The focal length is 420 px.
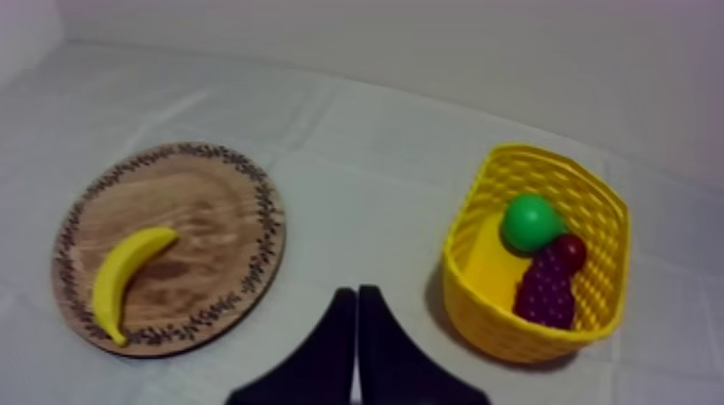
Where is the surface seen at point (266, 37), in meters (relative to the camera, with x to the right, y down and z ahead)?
(-0.186, -0.290, 0.670)

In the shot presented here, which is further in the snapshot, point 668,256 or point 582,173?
point 668,256

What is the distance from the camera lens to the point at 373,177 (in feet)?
1.766

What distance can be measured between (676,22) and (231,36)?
739mm

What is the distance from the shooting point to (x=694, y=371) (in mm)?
378

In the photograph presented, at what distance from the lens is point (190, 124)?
0.578 meters

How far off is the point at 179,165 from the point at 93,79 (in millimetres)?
367

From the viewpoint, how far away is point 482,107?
65.2cm

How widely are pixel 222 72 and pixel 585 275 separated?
2.096ft

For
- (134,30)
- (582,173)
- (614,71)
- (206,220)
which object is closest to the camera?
(582,173)

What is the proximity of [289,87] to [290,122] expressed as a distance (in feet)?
0.287

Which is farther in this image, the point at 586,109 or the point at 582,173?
the point at 586,109

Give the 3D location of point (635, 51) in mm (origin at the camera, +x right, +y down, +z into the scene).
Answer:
(393, -231, 512)

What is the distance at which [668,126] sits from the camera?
567 mm

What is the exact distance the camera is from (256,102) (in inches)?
24.38

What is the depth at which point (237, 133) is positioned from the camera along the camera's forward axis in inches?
22.50

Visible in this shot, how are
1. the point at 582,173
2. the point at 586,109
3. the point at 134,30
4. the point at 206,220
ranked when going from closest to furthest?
the point at 582,173 → the point at 206,220 → the point at 586,109 → the point at 134,30

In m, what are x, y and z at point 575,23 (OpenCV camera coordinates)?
(0.293, -0.263, 0.518)

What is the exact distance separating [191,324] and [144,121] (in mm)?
366

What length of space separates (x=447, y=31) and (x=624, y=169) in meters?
0.364

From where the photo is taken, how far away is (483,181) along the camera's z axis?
438 mm

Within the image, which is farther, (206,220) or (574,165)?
(206,220)

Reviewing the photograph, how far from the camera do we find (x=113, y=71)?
668mm
